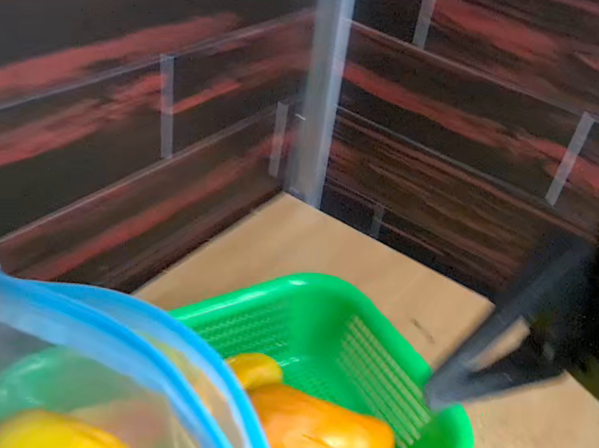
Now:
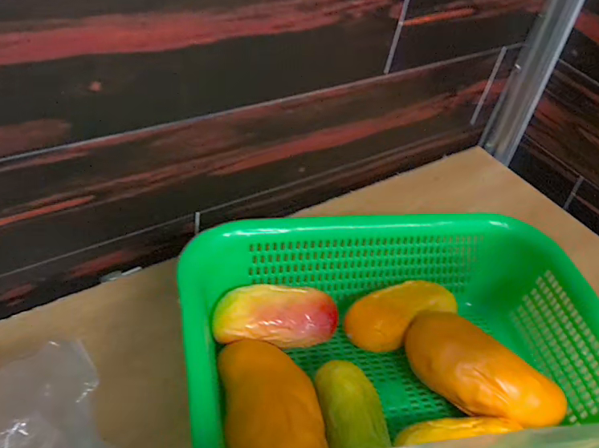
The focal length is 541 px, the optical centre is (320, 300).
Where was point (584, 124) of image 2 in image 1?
[371, 159]
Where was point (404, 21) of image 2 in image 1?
[171, 110]
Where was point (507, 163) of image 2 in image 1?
[316, 203]
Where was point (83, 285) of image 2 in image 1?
out of view
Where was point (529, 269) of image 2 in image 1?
[340, 316]
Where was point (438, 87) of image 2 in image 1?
[228, 154]
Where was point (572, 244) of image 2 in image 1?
[383, 269]
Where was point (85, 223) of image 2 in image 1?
out of view
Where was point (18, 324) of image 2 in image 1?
out of view
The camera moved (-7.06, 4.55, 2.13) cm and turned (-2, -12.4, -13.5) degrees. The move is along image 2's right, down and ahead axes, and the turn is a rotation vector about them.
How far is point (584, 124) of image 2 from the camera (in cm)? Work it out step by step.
Match in image 1: (371, 159)
Lens distortion: small, but non-square pixels can throw off triangulation
Depth ≈ 74.1 cm
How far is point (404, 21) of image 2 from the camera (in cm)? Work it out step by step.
Match in image 1: (171, 110)
Lens distortion: small, but non-square pixels can throw off triangulation
Depth ≈ 57.1 cm
